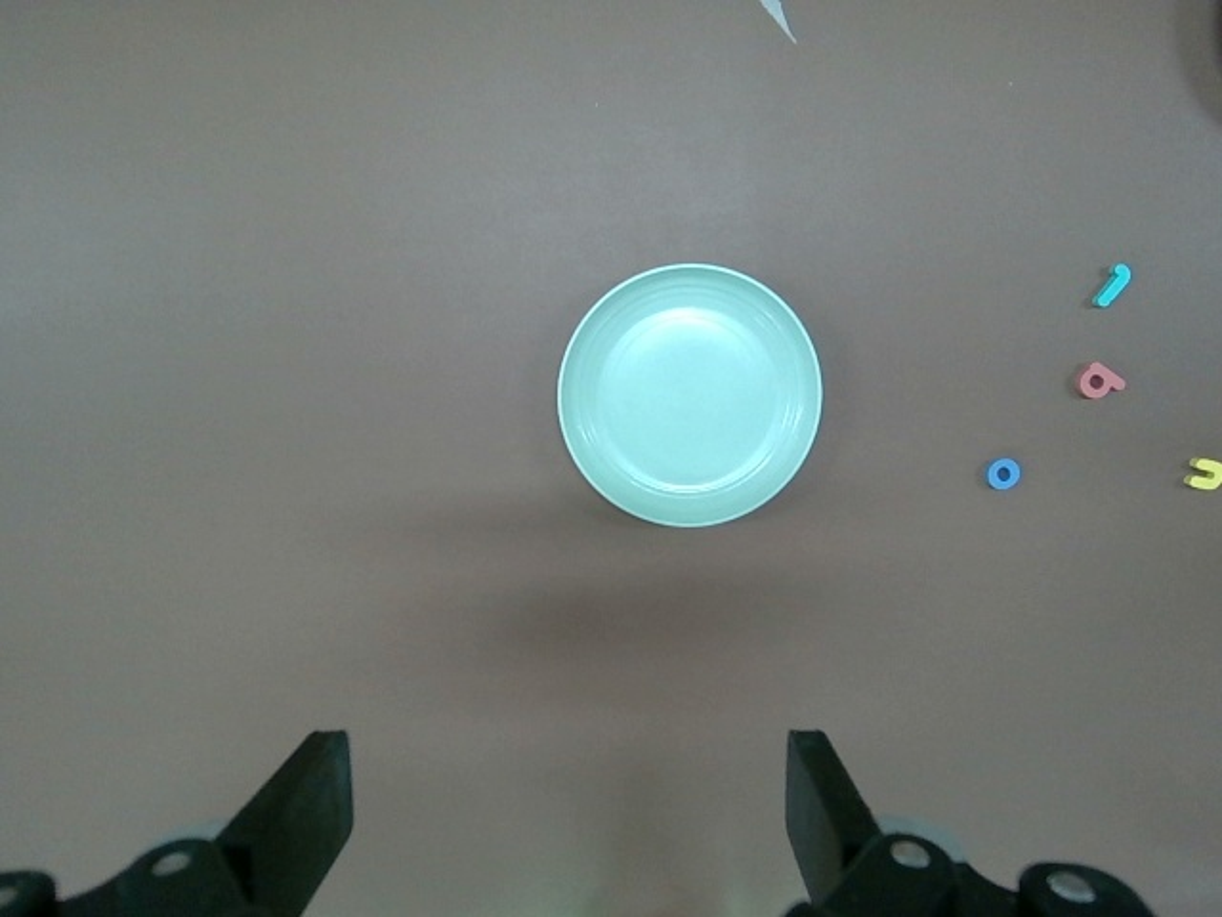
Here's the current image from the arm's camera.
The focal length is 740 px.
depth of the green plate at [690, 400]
The depth is 57.4cm.

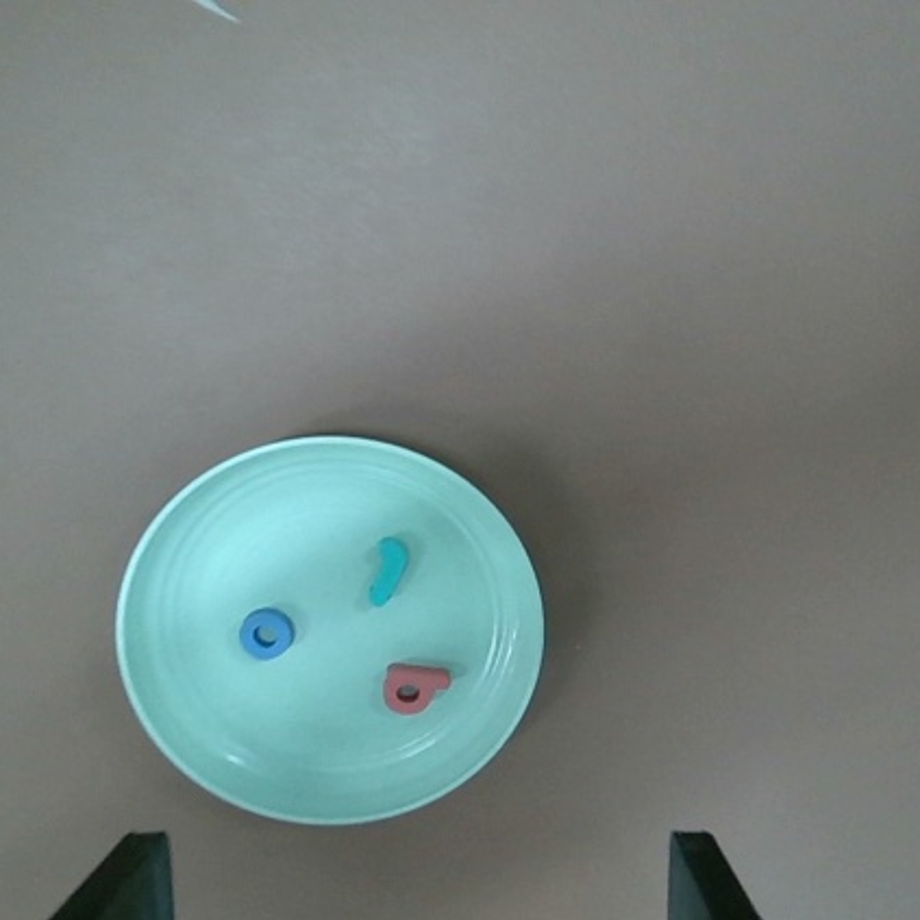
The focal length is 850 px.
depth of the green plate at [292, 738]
The depth is 42.4cm.

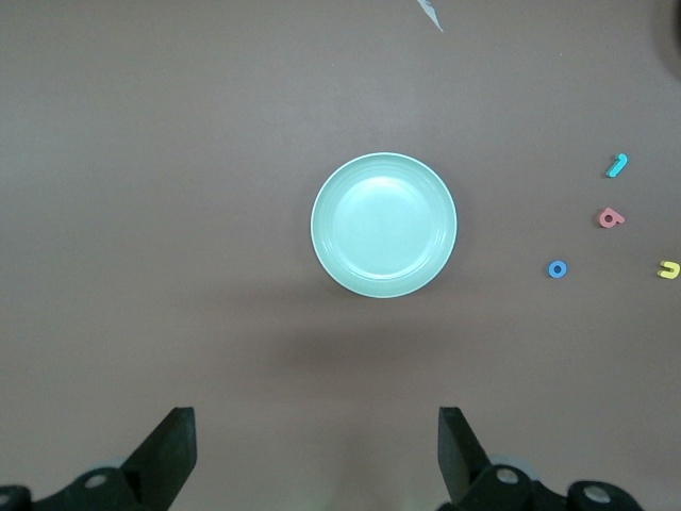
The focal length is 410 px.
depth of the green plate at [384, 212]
The depth is 57.6cm.

